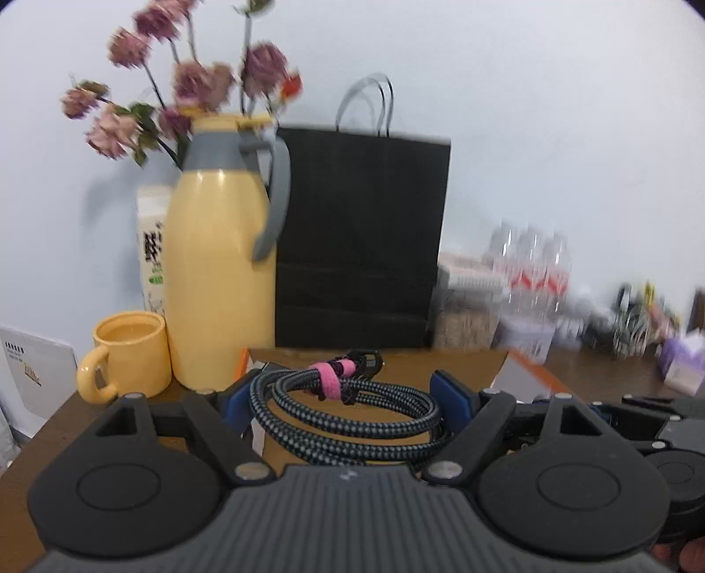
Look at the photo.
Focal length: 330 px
Is it the spot at x=442, y=301 or the spot at x=477, y=357 that's farther from the camera?
Answer:
The spot at x=442, y=301.
What's the camera's distance to the spot at x=241, y=245?
Answer:
~32.2 cm.
Distance of the spot at x=263, y=206 from the lens?
Answer:
~33.8 cm.
Looking at this photo, is the spot at x=156, y=468 farther from the camera than the spot at x=170, y=344?
Answer:
No.
Compute the depth of the spot at x=439, y=73 in camera coordinates.
Answer:
~48.5 cm.
Length of the straight line joining the spot at x=263, y=206 and the spot at x=156, y=468?
Answer:
~31.8 cm.
